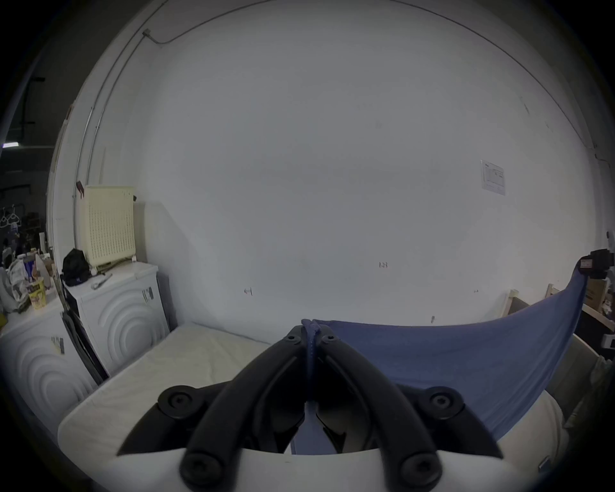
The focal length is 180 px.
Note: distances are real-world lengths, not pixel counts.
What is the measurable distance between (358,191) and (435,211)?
1.221ft

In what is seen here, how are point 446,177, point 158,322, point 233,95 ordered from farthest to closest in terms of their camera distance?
point 158,322
point 233,95
point 446,177

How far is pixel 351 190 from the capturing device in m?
0.73

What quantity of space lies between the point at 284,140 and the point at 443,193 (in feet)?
2.53

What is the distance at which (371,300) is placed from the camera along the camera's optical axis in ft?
2.60

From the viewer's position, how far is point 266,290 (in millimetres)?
864

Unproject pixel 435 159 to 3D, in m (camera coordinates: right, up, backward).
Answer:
(0.589, 0.399, -0.646)

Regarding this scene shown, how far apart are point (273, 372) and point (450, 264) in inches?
37.75

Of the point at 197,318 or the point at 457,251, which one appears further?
the point at 197,318

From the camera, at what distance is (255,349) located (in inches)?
30.17

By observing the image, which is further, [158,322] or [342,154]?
[158,322]

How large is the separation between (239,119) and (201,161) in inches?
11.86

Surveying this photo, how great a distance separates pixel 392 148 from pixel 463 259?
635 millimetres

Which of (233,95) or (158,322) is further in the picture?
(158,322)

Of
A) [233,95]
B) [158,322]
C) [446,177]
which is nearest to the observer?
[446,177]

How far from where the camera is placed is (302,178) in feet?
2.48

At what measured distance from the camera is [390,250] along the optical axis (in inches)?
29.44

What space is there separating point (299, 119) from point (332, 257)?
0.66 meters

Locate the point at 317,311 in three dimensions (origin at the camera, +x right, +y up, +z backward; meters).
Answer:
(0.045, -0.309, -0.839)

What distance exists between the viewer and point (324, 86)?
2.169 feet

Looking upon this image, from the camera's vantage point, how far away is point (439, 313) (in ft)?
2.46

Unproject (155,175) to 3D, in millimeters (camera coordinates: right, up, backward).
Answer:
(-1015, 475, -876)

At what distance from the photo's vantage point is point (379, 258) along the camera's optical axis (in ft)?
2.49
